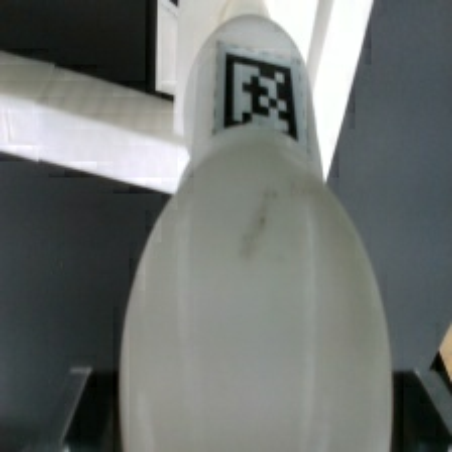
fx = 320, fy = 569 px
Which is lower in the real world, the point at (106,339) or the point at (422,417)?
point at (106,339)
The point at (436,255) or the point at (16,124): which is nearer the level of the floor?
point at (436,255)
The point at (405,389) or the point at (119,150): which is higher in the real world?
point at (405,389)
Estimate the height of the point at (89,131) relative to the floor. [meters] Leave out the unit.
0.025
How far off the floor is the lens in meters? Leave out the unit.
0.193
